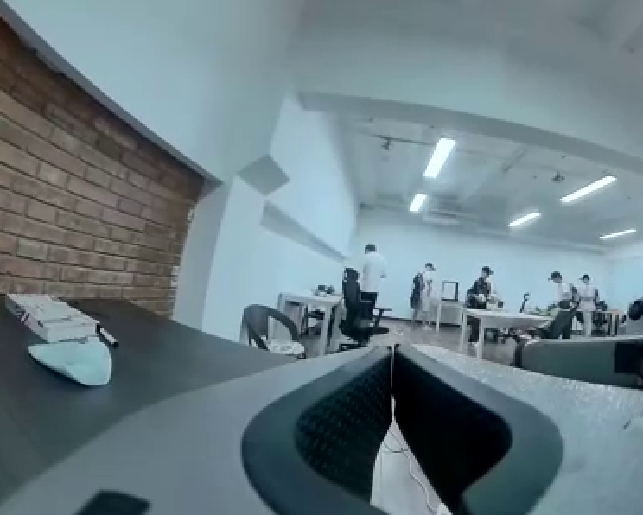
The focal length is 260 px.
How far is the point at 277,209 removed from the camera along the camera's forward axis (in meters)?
2.131

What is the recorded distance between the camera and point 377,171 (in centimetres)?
413.3

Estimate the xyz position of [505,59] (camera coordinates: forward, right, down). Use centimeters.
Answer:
(117.3, 121.2, -137.1)

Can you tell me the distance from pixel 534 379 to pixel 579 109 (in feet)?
7.201

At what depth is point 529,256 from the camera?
3.879 metres

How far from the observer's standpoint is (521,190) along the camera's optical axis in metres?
3.401

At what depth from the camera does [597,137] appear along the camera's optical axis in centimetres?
100.5

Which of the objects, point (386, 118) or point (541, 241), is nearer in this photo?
point (386, 118)

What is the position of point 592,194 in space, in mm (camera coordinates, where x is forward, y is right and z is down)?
(2659, 4272, -873)

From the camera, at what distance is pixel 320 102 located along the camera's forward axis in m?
1.582

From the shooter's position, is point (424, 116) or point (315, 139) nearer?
point (424, 116)

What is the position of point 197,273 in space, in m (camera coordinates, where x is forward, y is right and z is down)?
(1.409, -0.656, 0.097)

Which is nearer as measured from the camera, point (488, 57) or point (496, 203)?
point (488, 57)

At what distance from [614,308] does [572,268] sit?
1331 mm

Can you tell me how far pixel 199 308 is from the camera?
1.395 metres

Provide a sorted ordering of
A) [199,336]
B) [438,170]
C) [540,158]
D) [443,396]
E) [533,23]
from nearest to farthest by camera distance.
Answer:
[443,396], [199,336], [533,23], [540,158], [438,170]

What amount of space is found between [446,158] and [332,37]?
230.1cm

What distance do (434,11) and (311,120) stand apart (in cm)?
148.0

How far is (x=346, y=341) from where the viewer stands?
3.540m

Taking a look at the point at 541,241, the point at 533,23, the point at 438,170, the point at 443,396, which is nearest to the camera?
the point at 443,396

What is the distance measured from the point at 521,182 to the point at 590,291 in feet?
8.690

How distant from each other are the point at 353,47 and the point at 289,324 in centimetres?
225.3

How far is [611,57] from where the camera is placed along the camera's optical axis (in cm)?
89.9
